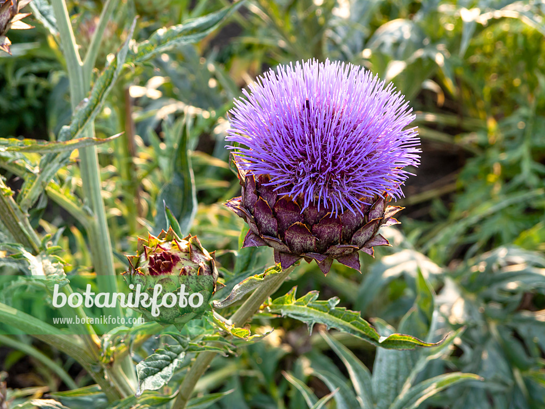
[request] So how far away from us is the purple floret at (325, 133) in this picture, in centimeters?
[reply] approximately 41.8 cm
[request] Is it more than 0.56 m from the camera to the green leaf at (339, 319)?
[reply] no
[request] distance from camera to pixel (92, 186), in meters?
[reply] approximately 0.484 m
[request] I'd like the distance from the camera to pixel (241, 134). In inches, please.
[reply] approximately 17.0 in
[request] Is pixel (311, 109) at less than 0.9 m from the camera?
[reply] yes
